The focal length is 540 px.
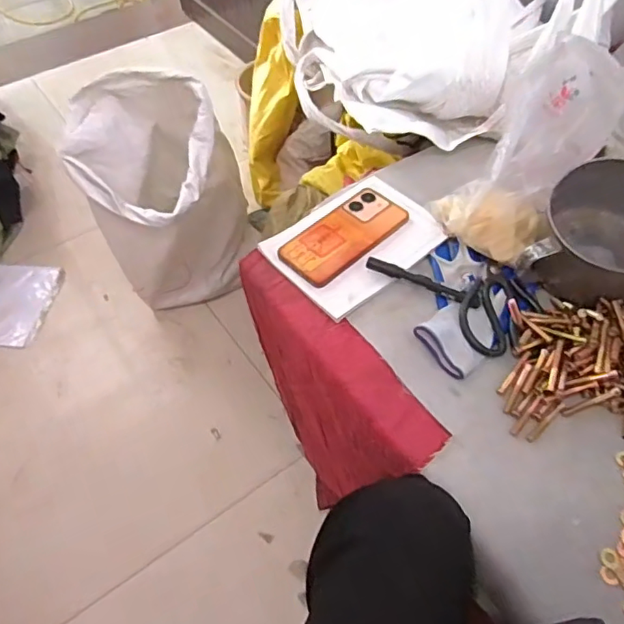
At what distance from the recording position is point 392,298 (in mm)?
623

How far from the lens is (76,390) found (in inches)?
41.63

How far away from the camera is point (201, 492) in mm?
925

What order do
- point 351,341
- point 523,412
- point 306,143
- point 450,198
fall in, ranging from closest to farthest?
point 523,412 < point 351,341 < point 450,198 < point 306,143

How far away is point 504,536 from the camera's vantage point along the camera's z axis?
468 millimetres

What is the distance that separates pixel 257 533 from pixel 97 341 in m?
0.532

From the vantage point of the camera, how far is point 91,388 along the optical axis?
1.061 meters

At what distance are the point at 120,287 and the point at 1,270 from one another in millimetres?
264

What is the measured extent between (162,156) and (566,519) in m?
0.894

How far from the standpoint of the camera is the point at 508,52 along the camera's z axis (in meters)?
0.732

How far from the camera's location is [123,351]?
110.4 cm

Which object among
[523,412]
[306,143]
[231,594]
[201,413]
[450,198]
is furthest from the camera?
[306,143]

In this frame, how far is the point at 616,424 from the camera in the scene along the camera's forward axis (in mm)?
531

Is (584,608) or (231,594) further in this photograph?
(231,594)

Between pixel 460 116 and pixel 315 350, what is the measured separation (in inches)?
16.84

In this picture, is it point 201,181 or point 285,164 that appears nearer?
point 201,181

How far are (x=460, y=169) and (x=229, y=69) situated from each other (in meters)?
1.248

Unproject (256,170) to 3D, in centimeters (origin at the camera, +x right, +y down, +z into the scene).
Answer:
(-12.9, -32.8, 125.0)

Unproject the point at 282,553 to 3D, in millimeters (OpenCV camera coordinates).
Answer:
(-47, 392, 877)

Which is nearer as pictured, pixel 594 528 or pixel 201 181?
pixel 594 528

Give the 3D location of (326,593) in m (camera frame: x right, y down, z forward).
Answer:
(0.013, 0.248, 0.474)

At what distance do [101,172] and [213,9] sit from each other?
3.323ft

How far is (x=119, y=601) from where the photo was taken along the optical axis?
0.797m
